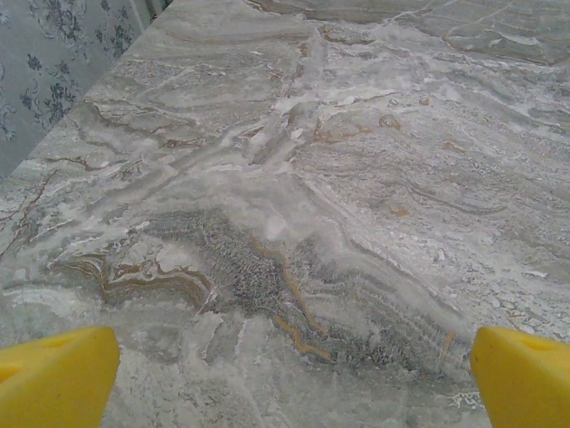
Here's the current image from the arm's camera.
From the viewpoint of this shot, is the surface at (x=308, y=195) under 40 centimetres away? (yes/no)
Yes.

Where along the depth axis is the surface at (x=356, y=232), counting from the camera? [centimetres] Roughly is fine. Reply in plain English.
18 centimetres.

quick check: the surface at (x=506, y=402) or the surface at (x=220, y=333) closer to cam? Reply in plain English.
I'd say the surface at (x=506, y=402).

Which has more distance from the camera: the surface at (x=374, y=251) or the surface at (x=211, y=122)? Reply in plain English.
The surface at (x=211, y=122) is the more distant one.

